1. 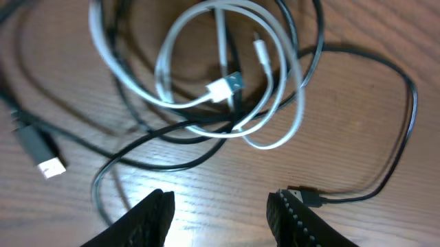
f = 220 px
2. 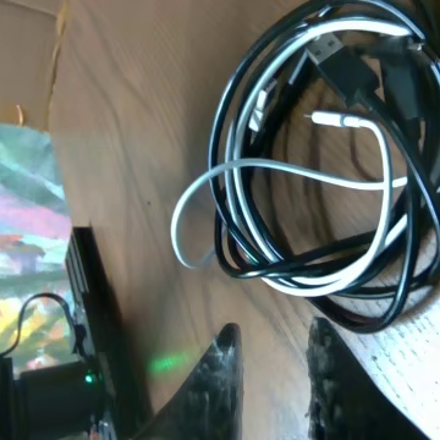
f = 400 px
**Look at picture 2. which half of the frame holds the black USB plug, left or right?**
Right

